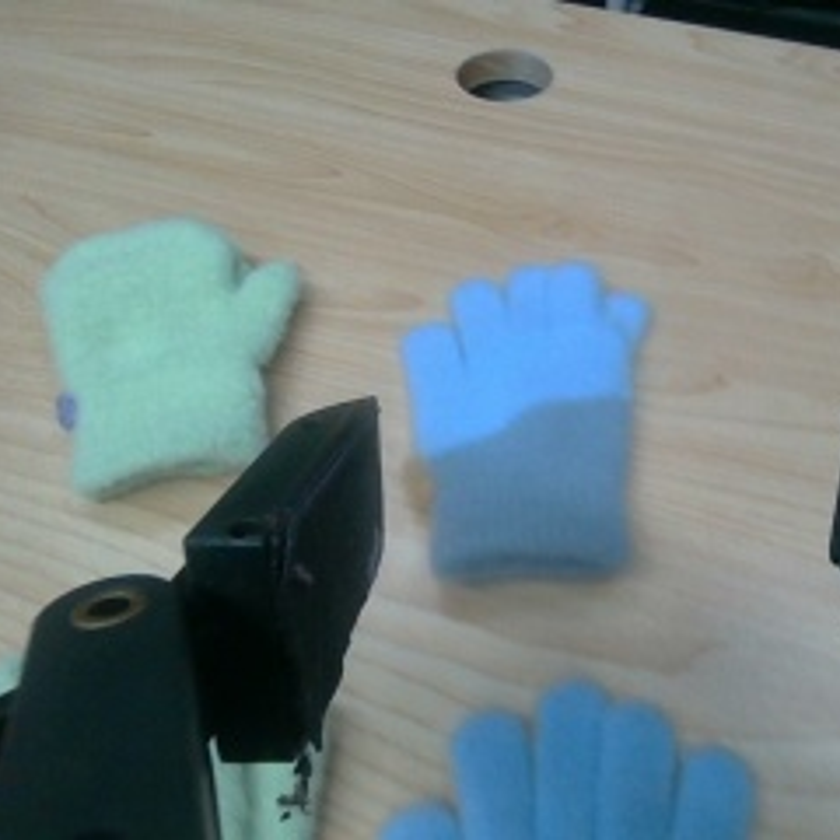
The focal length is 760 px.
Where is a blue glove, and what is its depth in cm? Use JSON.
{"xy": [582, 785], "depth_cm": 18.5}
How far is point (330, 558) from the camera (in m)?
0.080
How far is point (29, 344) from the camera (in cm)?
27.9
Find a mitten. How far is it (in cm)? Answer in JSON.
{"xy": [166, 313], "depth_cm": 26.0}
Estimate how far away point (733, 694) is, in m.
0.207
